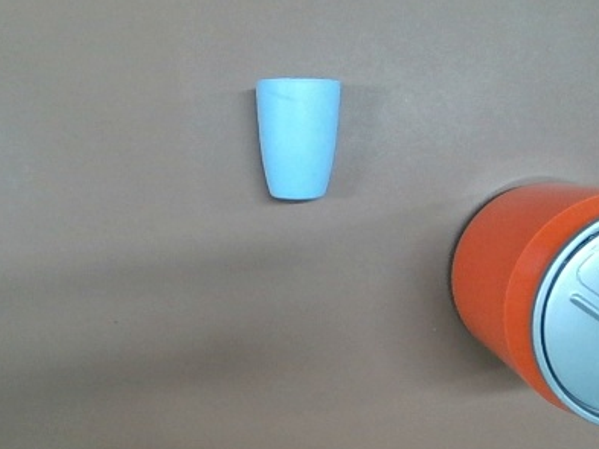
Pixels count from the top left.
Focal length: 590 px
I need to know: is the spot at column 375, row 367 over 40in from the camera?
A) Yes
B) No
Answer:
B
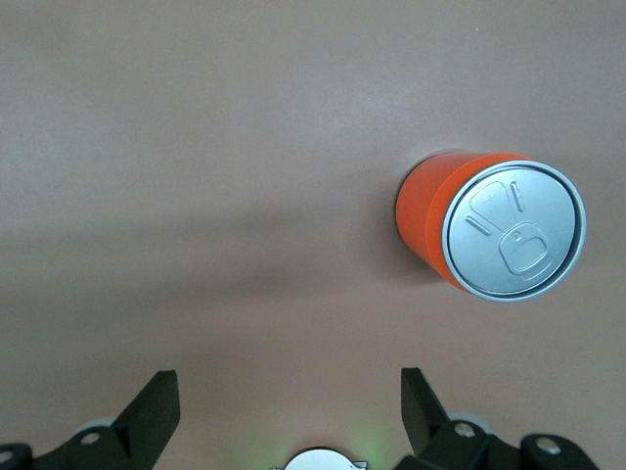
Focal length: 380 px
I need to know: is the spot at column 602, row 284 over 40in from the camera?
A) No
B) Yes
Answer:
A
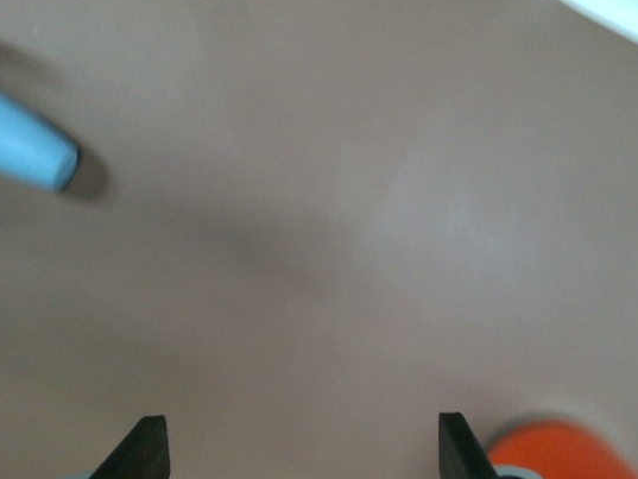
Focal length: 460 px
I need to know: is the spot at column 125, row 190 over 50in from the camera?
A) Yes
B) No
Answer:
B
